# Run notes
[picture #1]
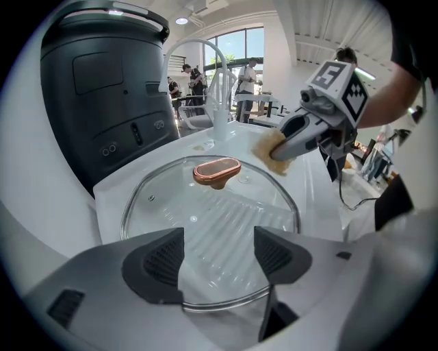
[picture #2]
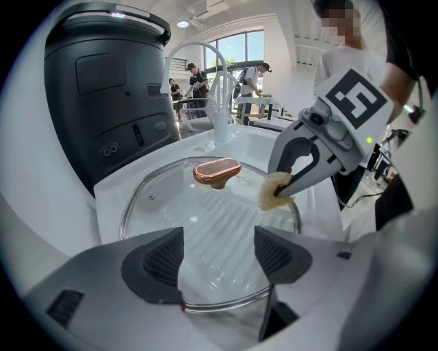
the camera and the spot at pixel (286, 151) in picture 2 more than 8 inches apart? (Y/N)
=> N.
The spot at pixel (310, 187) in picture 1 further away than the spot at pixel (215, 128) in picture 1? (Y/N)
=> N.
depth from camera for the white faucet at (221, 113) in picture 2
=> About 13.8 inches.
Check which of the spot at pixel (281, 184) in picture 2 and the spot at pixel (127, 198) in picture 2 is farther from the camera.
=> The spot at pixel (127, 198) in picture 2.
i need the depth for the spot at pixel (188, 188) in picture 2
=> About 10.0 inches.
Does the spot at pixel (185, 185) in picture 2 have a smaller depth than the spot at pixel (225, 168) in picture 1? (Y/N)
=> N.
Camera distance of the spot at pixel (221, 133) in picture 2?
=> About 15.6 inches.
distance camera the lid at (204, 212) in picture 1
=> About 7.9 inches.
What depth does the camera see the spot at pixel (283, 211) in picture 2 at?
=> About 7.0 inches.
